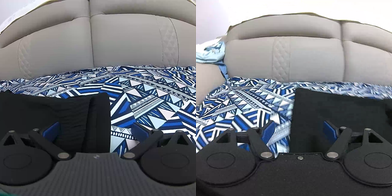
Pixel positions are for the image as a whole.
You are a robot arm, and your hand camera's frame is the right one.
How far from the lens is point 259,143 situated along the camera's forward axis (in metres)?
0.07

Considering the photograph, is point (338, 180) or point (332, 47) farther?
point (332, 47)

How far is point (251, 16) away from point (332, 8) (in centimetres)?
47.9

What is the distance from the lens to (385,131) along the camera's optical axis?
0.19 meters

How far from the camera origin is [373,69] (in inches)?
20.18

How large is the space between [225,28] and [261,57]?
1.884 ft

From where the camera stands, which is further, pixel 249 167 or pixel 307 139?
pixel 307 139

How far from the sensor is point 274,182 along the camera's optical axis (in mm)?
41

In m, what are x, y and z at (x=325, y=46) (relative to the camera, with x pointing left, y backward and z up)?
(-0.155, -0.509, 0.260)

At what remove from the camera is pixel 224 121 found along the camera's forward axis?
23.2 centimetres

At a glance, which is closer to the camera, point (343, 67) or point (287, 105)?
point (287, 105)

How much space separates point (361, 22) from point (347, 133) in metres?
0.72

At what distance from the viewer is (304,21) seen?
48.5cm

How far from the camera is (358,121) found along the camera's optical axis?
0.737 ft

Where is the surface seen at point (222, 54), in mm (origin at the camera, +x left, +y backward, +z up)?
(401, -501, 238)

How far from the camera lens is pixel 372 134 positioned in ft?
0.26

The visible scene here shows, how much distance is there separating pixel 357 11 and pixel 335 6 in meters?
0.16
